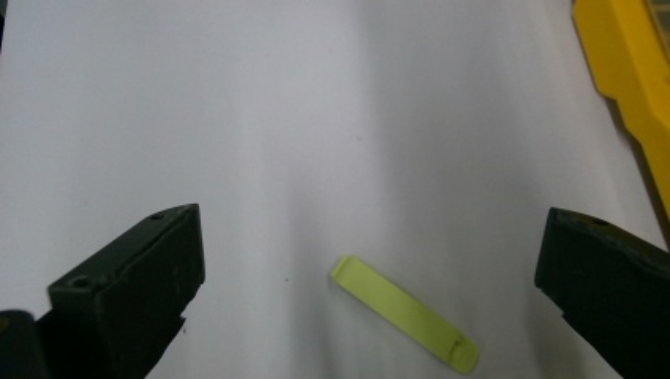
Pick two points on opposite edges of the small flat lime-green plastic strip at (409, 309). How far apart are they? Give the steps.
True span: about 1.3 cm
Edge pixels: (397, 327), (416, 300)
Span in pixels = sqrt((416 - 397)^2 + (327 - 300)^2) = 33 px
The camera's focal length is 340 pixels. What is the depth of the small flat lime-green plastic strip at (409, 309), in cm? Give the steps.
Depth = focal length * true span / span in pixels = 340 * 1.3 / 33 = 13.4 cm
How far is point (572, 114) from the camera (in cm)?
17.3
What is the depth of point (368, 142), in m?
0.166
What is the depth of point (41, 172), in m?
0.158
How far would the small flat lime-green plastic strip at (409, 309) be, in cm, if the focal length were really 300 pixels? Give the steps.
Depth = focal length * true span / span in pixels = 300 * 1.3 / 33 = 11.8 cm
